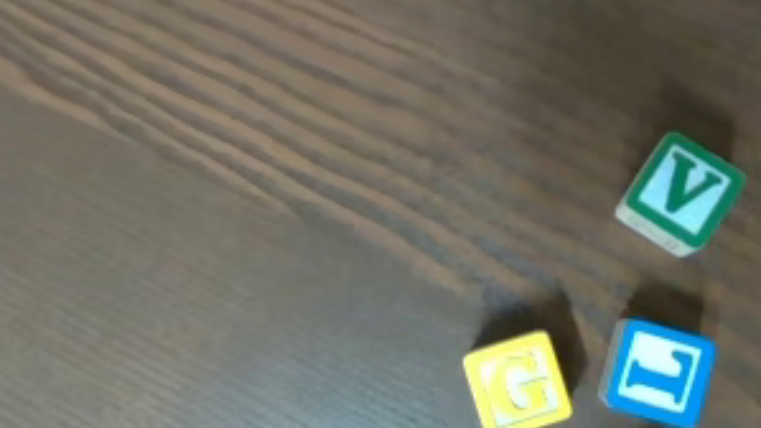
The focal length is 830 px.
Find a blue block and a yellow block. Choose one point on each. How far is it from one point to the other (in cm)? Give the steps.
Blue block: at (657, 368), depth ≈ 27.1 cm
Yellow block: at (512, 368), depth ≈ 27.6 cm
Difference across the image ≈ 4.7 cm
Depth difference = 27.6 − 27.1 = 0.5 cm
Straight-line distance = √(difference across the image² + depth difference²) = √(4.7² + 0.5²) = 4.7 cm
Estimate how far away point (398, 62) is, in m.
0.316
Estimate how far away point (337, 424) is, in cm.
31.1
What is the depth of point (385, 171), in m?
0.314
